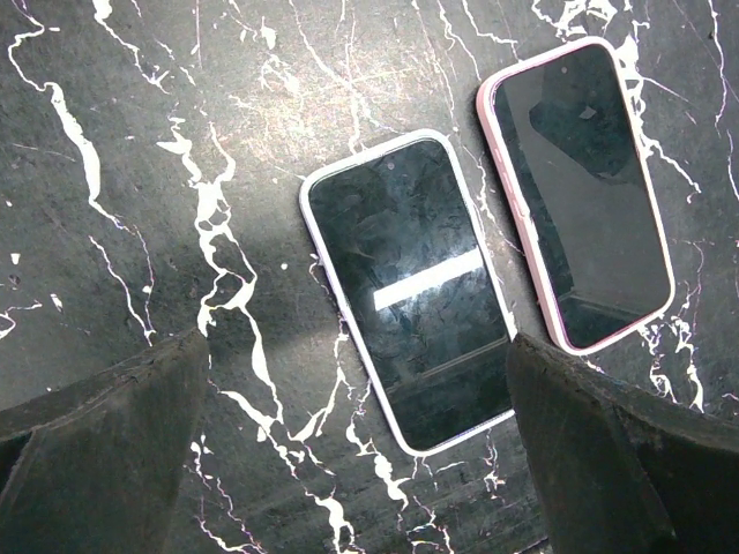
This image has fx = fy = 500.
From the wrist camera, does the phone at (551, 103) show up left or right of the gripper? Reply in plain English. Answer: Hmm, right.
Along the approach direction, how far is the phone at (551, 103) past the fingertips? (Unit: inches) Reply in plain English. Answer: Estimated 5.4 inches.
